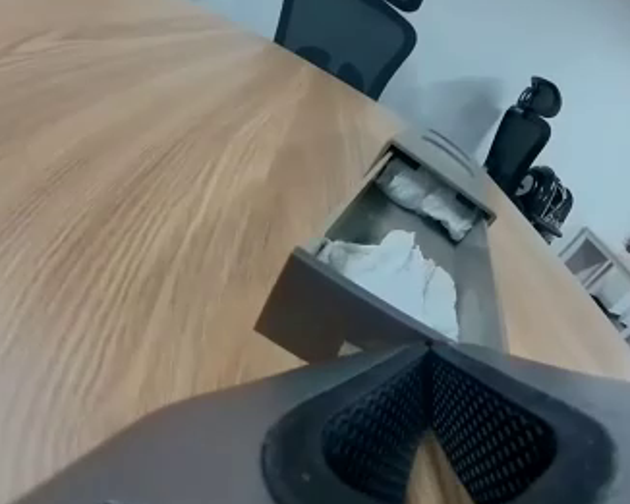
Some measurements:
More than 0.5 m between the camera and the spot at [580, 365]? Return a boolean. false
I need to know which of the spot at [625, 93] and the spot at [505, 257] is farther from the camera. It's the spot at [625, 93].
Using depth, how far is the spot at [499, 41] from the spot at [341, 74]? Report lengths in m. It comes to 1.004 m.
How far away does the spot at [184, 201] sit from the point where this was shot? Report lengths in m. I'd say 0.178 m.
